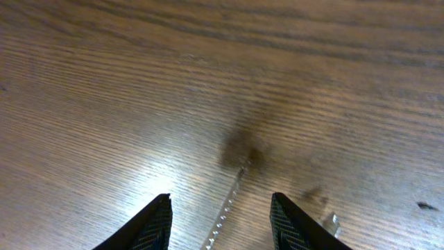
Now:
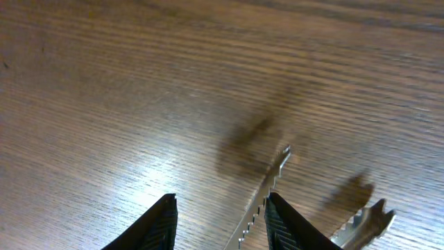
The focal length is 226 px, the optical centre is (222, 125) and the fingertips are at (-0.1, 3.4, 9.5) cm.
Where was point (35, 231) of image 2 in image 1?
[31, 237]
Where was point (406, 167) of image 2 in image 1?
[343, 177]
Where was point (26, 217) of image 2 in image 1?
[22, 224]
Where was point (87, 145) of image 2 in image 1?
[74, 158]
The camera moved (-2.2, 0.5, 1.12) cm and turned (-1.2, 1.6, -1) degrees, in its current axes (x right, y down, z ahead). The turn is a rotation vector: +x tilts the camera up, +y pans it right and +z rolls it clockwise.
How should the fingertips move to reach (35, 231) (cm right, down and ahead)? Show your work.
Match in image 1: (31, 237)
Lens distortion: small
Corrected for the turn = (31, 237) rotated by (1.2, -1.6, 1) degrees = (20, 230)
Parallax in x = 20 - 35 = -15 px
Pixels from centre = 20 - 222 = -202 px
Depth = (focal length * move right - pixels from centre * move ahead) / parallax = (226 * (-2.2) - (-202) * 1.12) / (-15) = (-497.2 - (-226.24)) / (-15) = -270.96 / (-15) = 18.1 cm
Right of the camera: about -15.2 cm
Down from the camera: about 8.6 cm
Offset = (right, down, depth) - fingertips = (-15.2, 8.6, 18.1) - (-0.1, 3.4, 9.5) = (-15.1, 5.2, 8.6) cm
Would the fingertips close on that exact spot? no
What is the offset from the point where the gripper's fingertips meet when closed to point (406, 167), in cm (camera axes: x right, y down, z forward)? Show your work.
Match in image 1: (343, 177)
Lens distortion: small
Corrected for the turn = (343, 177) rotated by (1.2, -1.6, 1) degrees = (334, 173)
Parallax in x = 334 - 406 = -72 px
Pixels from centre = 334 - 222 = 112 px
Depth = (focal length * move right - pixels from centre * move ahead) / parallax = (226 * (-2.2) - 112 * 1.12) / (-72) = (-497.2 - 125.44) / (-72) = -622.64 / (-72) = 8.6 cm
Right of the camera = (x - centre x) * depth / focal length = (406 - 222) * 8.6 / 226 = 7.0 cm
Down from the camera = (y - centre y) * depth / focal length = (167 - 125) * 8.6 / 226 = 1.6 cm
Offset = (right, down, depth) - fingertips = (7.0, 1.6, 8.6) - (-0.1, 3.4, 9.5) = (7.1, -1.8, -0.9) cm
Would the fingertips close on that exact spot? no
